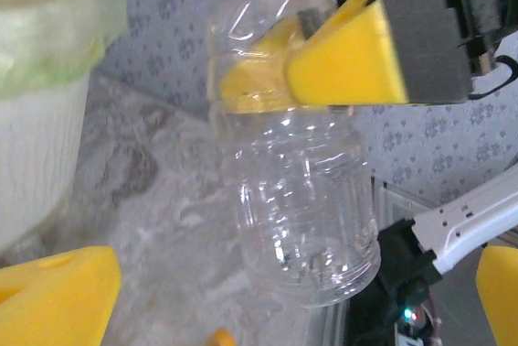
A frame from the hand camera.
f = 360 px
Question: What distance along the pointing axis separates the jaws from the bottle seen at (301,188), in cm?
Answer: 5

